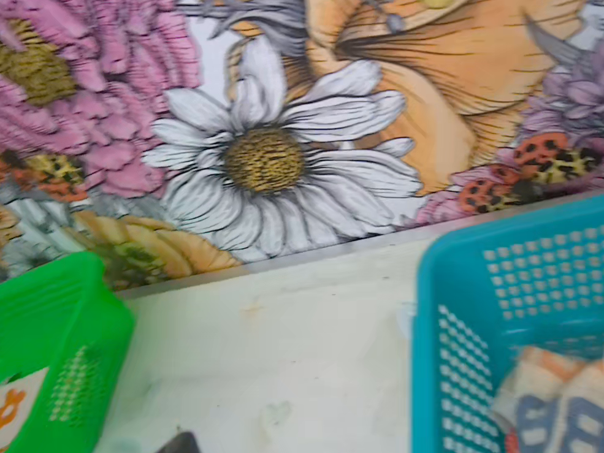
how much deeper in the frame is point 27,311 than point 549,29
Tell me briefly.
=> Looks like 41.4 centimetres.
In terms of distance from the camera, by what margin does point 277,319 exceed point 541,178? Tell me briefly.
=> About 11.3 centimetres further away.
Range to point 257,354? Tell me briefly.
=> That's 48.4 centimetres.
